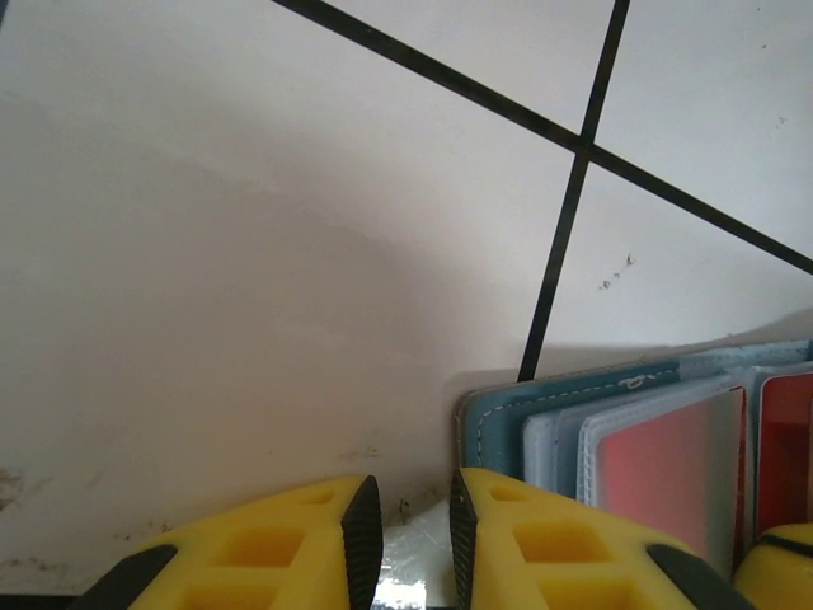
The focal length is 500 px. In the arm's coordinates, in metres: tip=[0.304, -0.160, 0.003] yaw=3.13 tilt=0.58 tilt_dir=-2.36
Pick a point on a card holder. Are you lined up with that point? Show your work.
Card holder: at (508, 412)
Spot straight below the gripper: (409, 488)
Offset right in the picture ≈ 0.017 m
Offset up in the picture ≈ 0.014 m
Picture right, in the arm's axes = (cos(yaw), sin(yaw)) = (cos(3.13), sin(3.13)) = (-1.000, 0.012)
Picture up, in the arm's axes = (-sin(yaw), cos(yaw)) = (-0.012, -1.000)
Move = offset right × picture right + offset up × picture up = 0.017 × (-1.000, 0.012) + 0.014 × (-0.012, -1.000) = (-0.017, -0.014) m
Goal = tip + move = (0.304, -0.160) + (-0.017, -0.014) = (0.287, -0.174) m
Length of the move = √((-0.017)² + (-0.014)²) = 0.022 m
Lined up (within 0.02 m)? 0.022 ≥ 0.02, so no
